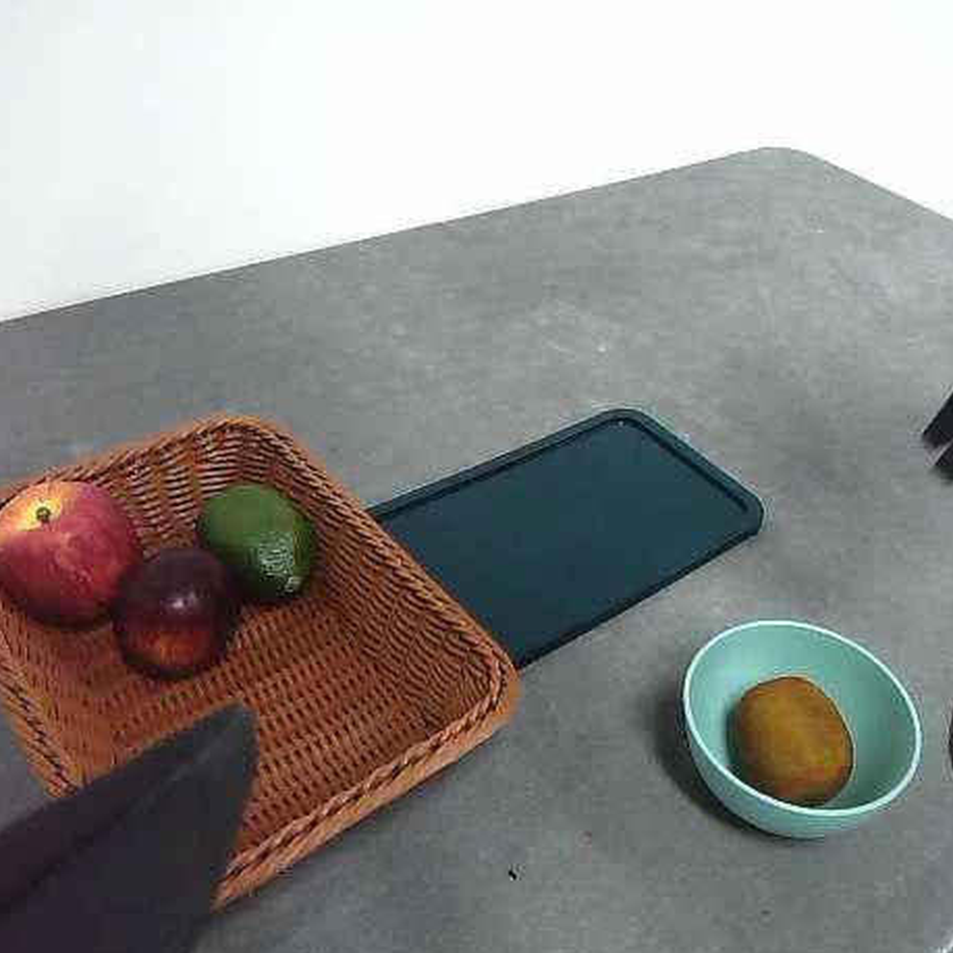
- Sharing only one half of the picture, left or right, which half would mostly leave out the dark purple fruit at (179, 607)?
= right
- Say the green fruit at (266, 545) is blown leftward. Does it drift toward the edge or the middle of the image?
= the edge
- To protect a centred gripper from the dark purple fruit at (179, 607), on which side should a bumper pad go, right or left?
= left
